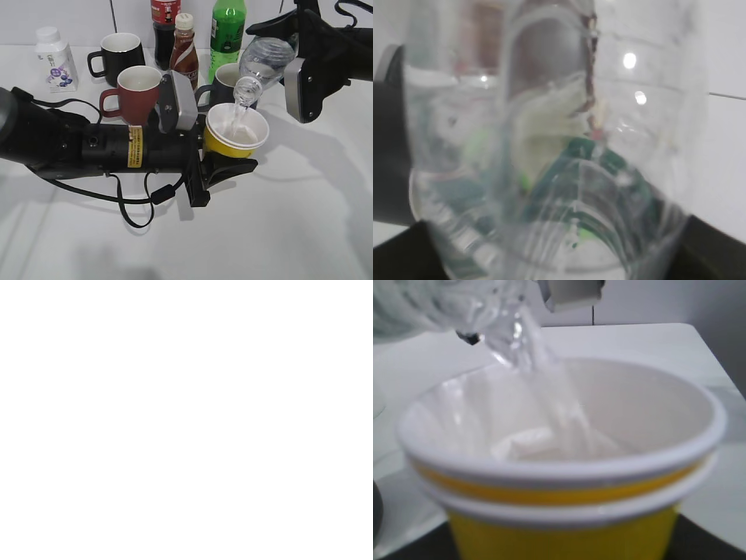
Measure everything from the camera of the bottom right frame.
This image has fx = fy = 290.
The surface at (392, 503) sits 225 mm from the camera.
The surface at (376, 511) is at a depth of 204 mm.
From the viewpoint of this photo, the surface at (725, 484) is 219 mm away.
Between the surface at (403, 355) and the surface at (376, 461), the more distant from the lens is the surface at (403, 355).
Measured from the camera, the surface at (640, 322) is 566 mm away.
